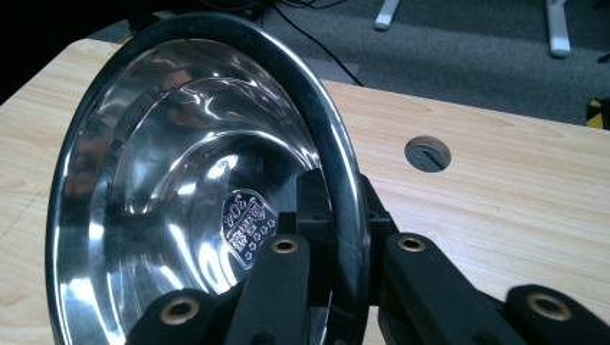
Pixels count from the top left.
The small stamp at (246, 220) lies at roughly 16.5 cm from the camera.
Depth comparison of point (174, 183) and point (409, 86): the farther is point (409, 86).
In this image, the depth of point (325, 38) is roughly 159.1 cm.
In camera coordinates, point (433, 104) has a depth of 38.7 cm.
Of point (255, 118) and point (412, 66), the more distant from the viewpoint is point (412, 66).
Point (469, 85) lies at roughly 136.8 cm from the camera.
